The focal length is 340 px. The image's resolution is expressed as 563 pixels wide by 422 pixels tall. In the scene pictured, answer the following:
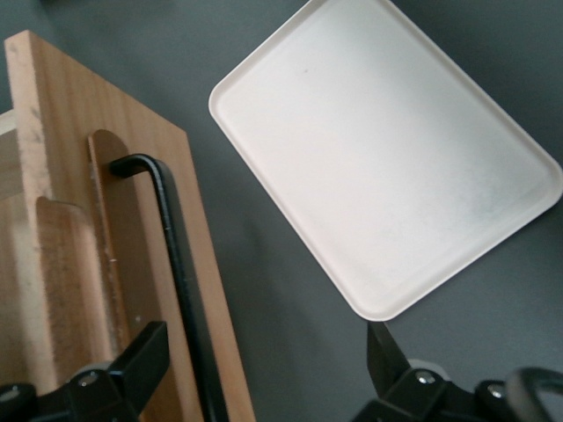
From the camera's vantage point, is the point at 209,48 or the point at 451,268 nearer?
the point at 451,268

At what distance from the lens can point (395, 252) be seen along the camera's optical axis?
1.297ft

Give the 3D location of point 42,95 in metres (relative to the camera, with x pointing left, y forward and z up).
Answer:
(0.115, 0.159, 0.055)

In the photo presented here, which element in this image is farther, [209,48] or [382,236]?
[209,48]

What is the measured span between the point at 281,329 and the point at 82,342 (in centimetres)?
30.3

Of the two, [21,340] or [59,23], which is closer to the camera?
[21,340]

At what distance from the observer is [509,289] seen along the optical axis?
14.25 inches

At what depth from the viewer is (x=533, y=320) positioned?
0.354m

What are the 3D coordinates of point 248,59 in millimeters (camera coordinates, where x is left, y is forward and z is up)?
(51, 461, 208)

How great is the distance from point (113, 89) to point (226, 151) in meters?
0.256

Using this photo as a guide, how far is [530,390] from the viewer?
87mm

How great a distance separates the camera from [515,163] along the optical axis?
370 millimetres

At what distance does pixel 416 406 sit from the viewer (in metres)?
0.084

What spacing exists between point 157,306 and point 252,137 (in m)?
0.312

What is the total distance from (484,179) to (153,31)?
0.511 m

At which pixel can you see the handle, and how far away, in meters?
[171, 255], 0.169 meters

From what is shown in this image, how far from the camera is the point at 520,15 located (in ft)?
1.258

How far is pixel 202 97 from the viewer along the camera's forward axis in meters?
0.485
